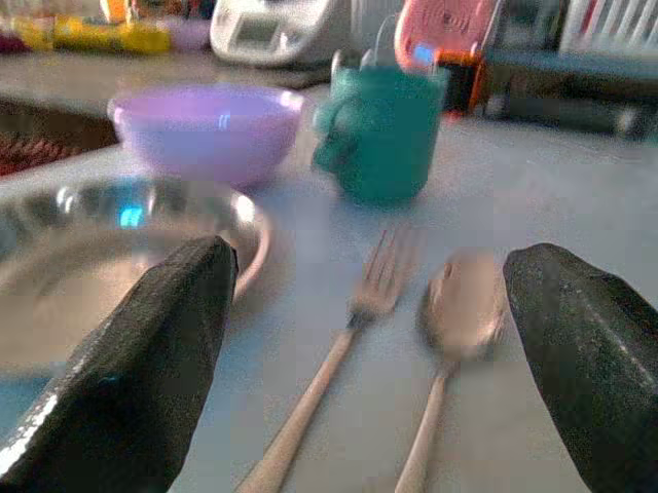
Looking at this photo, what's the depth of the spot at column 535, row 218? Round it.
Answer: I'd say 0.32 meters.
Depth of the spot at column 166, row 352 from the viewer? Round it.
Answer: Maybe 0.06 meters.
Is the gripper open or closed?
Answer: The gripper is open.
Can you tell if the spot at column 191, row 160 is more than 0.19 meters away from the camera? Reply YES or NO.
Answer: YES
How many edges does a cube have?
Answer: Twelve edges
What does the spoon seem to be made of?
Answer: The spoon seems to be made of metal.
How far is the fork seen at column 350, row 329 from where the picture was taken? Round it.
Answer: That's 0.19 meters.
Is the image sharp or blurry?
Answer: The image is rather blurry.
